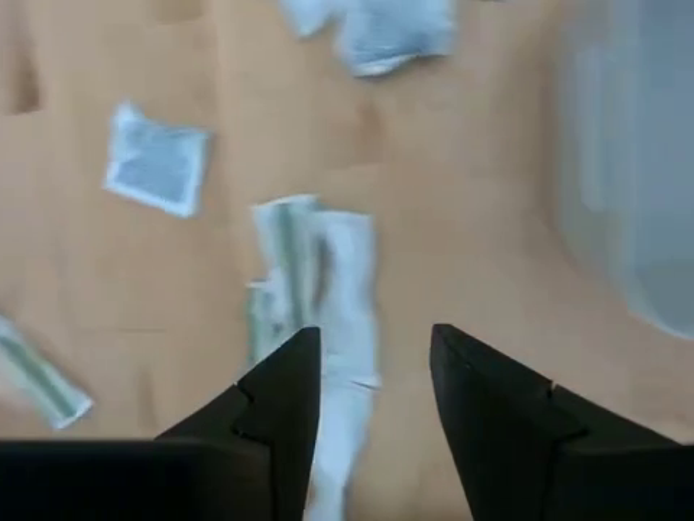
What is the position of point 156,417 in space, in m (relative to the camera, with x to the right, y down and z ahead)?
(-0.106, 0.088, 0.255)

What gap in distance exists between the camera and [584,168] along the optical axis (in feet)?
0.693

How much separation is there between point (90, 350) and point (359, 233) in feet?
0.536

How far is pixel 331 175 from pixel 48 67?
15.3cm

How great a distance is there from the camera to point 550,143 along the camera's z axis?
211 millimetres

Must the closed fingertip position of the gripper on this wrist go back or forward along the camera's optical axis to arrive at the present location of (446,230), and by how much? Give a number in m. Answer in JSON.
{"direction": "forward", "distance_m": 0.113}

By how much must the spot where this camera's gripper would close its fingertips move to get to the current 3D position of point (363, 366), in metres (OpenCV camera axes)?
(0.002, 0.034, 0.125)

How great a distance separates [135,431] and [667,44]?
1.053 ft

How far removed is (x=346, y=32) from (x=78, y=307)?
0.198 m

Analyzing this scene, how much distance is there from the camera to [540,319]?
22.5cm

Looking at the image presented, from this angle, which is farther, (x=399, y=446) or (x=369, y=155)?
(x=399, y=446)

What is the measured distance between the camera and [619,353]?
223 millimetres

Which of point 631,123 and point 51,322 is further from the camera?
point 51,322

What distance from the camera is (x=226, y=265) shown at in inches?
9.30

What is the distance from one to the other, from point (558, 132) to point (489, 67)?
4.2 centimetres

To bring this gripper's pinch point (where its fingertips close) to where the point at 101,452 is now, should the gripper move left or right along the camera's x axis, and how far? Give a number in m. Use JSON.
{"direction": "left", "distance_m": 0.024}

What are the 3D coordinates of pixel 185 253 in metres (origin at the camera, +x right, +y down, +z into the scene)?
(-0.083, -0.003, 0.237)

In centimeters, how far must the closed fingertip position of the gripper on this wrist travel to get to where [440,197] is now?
12.7

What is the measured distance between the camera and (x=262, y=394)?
0.070 m

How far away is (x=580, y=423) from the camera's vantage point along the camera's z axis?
0.205ft

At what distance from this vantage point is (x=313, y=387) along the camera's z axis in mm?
85

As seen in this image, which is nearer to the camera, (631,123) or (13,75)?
(631,123)

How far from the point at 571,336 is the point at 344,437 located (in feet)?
0.398

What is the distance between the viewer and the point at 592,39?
0.665ft

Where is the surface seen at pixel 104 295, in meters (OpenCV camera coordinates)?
(-0.131, 0.019, 0.246)
